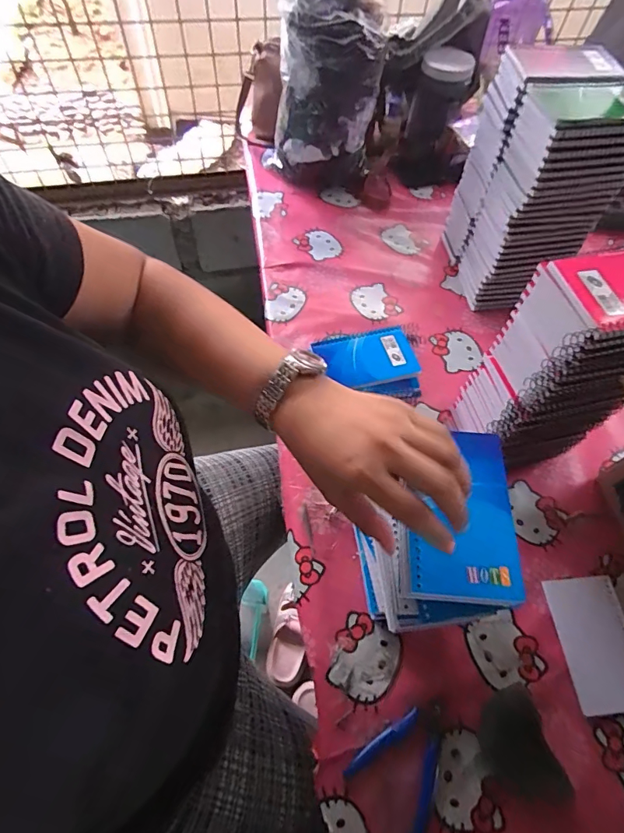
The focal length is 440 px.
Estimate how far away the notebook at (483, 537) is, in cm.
34.1
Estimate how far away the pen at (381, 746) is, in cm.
44.3
